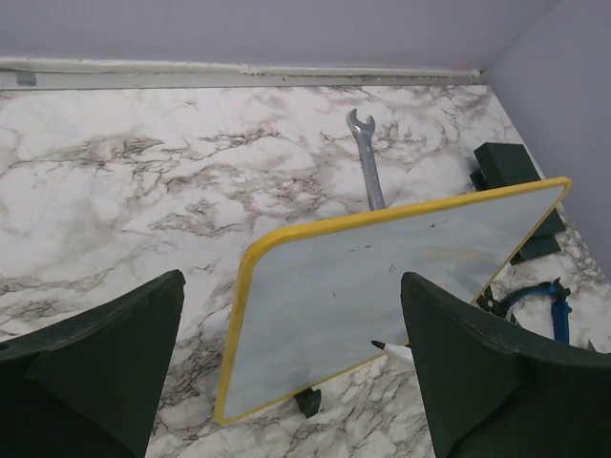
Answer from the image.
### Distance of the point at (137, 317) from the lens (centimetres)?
Roughly 10.9 centimetres from the viewpoint.

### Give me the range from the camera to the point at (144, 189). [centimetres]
It's about 37.1 centimetres away.

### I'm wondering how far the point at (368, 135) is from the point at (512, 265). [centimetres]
Straight line: 29.3 centimetres.

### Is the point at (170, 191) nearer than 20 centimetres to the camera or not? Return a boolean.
False

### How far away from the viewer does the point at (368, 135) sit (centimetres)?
Somewhere near 53.2 centimetres.

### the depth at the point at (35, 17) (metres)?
About 0.349 metres.

